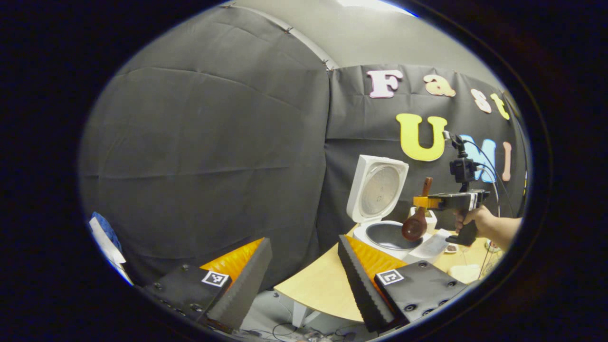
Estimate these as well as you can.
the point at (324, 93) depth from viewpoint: 1.07 m.
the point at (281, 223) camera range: 0.83 m.
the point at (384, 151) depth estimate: 0.88 m.
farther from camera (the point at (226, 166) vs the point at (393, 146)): The point at (393, 146).
